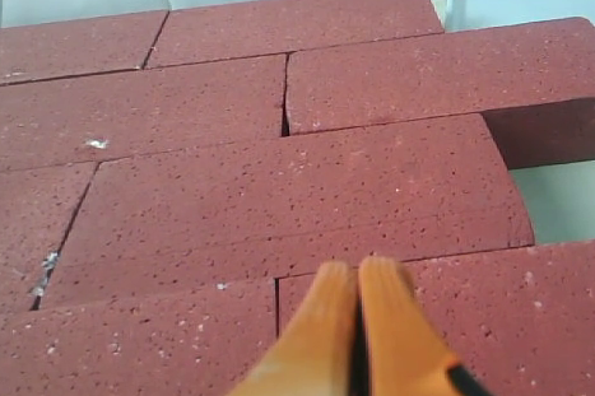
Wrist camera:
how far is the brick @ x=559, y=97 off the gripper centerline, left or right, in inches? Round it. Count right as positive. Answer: 5
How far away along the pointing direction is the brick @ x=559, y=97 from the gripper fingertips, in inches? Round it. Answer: 11
